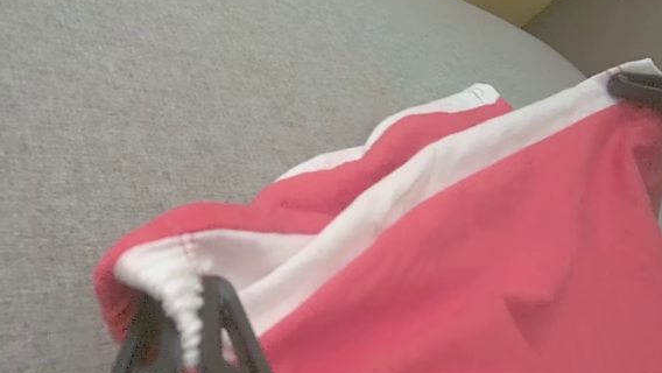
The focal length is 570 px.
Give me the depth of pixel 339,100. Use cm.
26.5

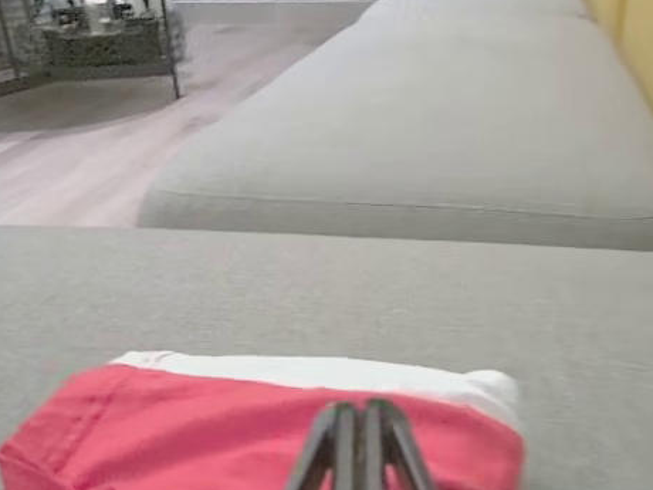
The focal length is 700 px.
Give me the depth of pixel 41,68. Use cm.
253.2

